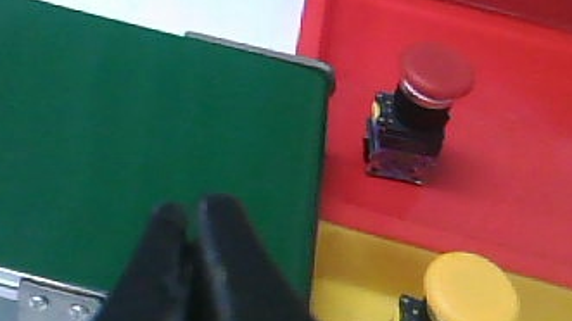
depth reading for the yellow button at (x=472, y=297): 13.2 in
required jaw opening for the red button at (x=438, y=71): 1.5 in
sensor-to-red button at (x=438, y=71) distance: 17.0 in
